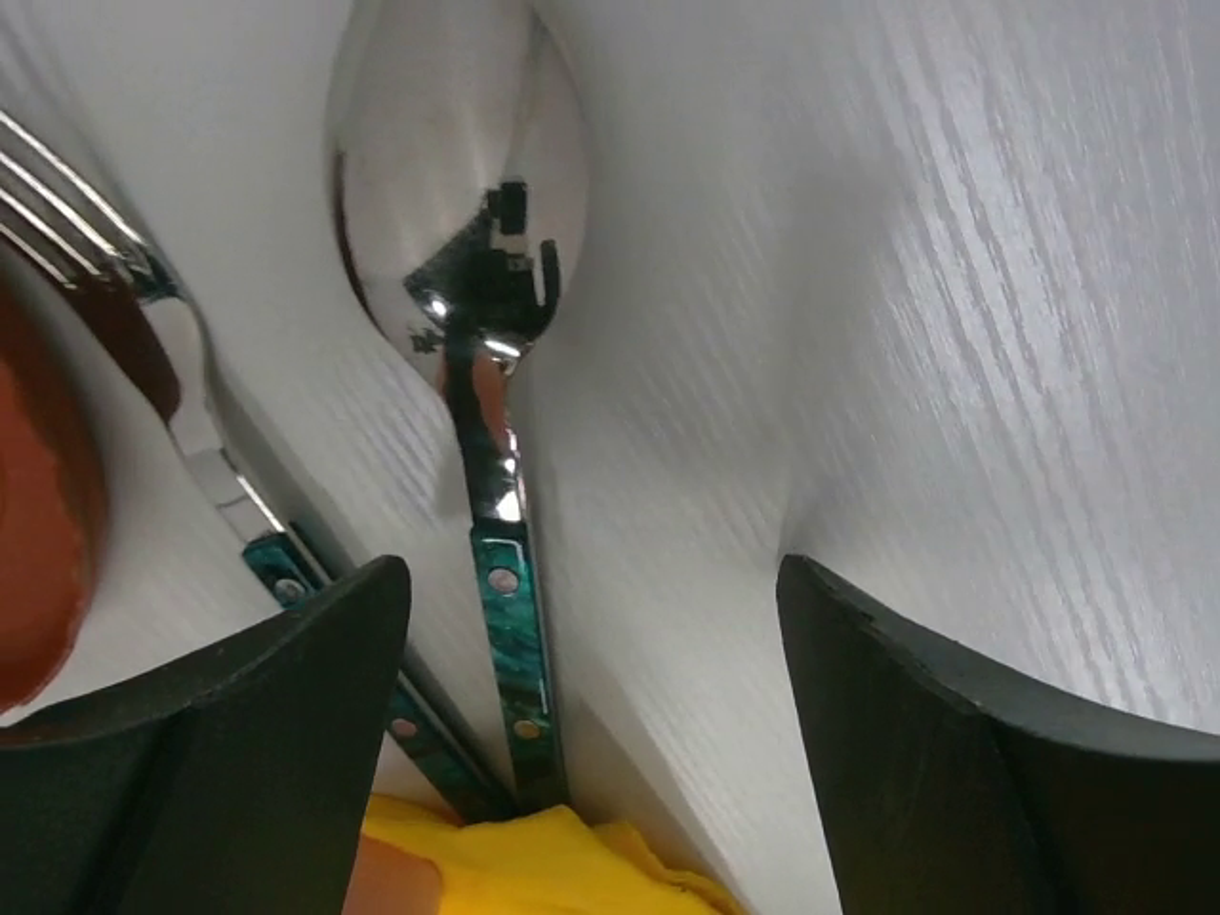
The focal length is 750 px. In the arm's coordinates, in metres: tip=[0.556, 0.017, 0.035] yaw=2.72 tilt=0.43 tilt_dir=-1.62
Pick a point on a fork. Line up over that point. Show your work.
Fork: at (65, 229)
Going straight down, the gripper lands at: (598, 543)
Offset right in the image ~ -0.097 m
Offset up in the image ~ 0.062 m
Image right, in the arm's axes = (cos(yaw), sin(yaw)) = (cos(2.72), sin(2.72)) = (-0.912, 0.409)
Image up, in the arm's axes = (-sin(yaw), cos(yaw)) = (-0.409, -0.912)
Move = offset right * image right + offset up * image up = -0.097 * (-0.912, 0.409) + 0.062 * (-0.409, -0.912) = (0.063, -0.096) m
Goal = tip + move = (0.556, 0.017) + (0.063, -0.096) = (0.619, -0.079) m
Length of the move = sqrt(0.063**2 + (-0.096)**2) = 0.115 m
Lined up to begin with (within 0.02 m)? 0.115 >= 0.02, so no
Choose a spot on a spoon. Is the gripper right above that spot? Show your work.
Spoon: at (454, 115)
Going straight down, the gripper lands at: (598, 543)
Offset right in the image ~ -0.021 m
Offset up in the image ~ 0.081 m
Image right, in the arm's axes = (cos(yaw), sin(yaw)) = (cos(2.72), sin(2.72)) = (-0.912, 0.409)
Image up, in the arm's axes = (-sin(yaw), cos(yaw)) = (-0.409, -0.912)
Move = offset right * image right + offset up * image up = -0.021 * (-0.912, 0.409) + 0.081 * (-0.409, -0.912) = (-0.014, -0.082) m
Goal = tip + move = (0.556, 0.017) + (-0.014, -0.082) = (0.542, -0.065) m
Length of the move = sqrt((-0.014)**2 + (-0.082)**2) = 0.083 m
Lined up (within 0.02 m)? 0.083 >= 0.02, so no
